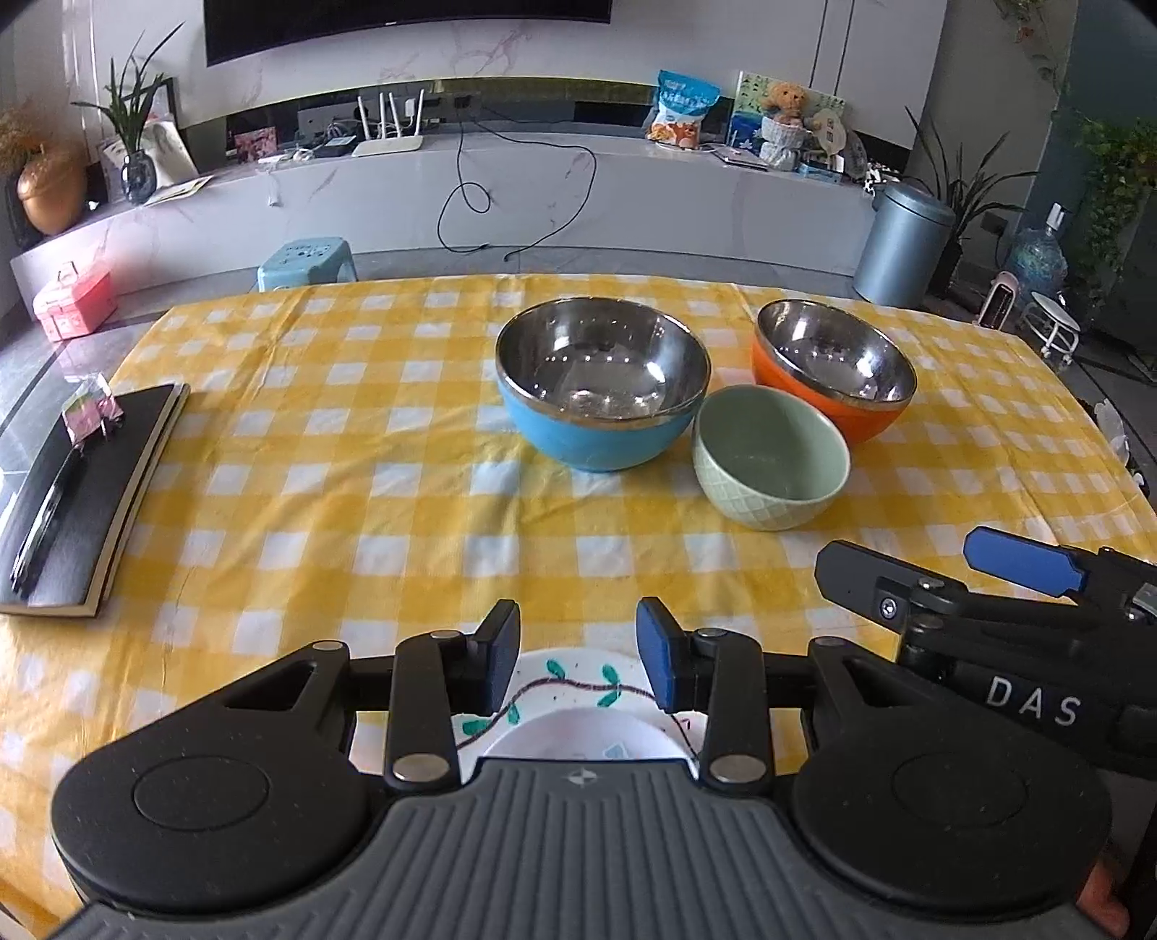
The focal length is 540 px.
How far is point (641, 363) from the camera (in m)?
0.344
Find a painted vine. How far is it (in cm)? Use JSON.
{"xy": [572, 688], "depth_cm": 22.8}
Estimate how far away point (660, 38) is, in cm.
117.0
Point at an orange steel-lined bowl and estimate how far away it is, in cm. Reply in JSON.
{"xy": [832, 366], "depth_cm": 37.2}
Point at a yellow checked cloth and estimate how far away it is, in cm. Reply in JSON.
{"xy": [326, 471], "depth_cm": 32.0}
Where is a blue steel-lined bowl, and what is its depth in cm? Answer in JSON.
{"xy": [602, 384], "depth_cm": 33.6}
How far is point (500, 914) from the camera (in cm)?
3.8
